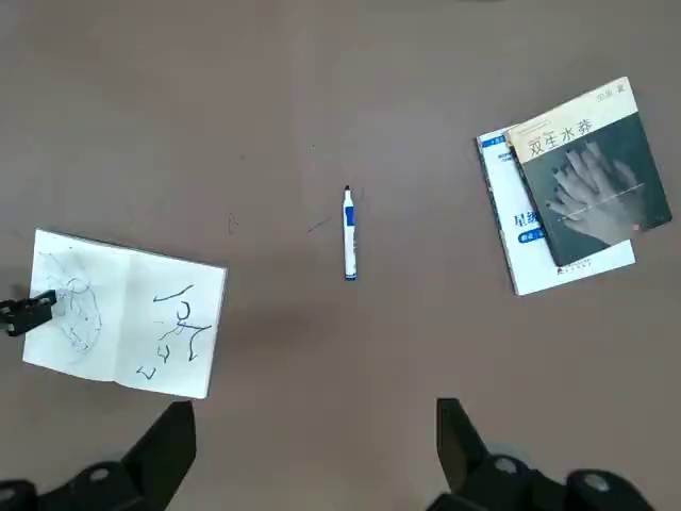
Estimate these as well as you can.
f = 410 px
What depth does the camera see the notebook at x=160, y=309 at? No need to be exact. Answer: 62 cm
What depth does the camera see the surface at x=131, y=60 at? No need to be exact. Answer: 58 cm
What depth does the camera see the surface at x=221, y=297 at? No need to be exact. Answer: 62 cm
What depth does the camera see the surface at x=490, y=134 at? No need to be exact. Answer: 57 cm
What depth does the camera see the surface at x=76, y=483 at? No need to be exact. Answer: 9 cm
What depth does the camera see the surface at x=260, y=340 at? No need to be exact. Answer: 63 cm
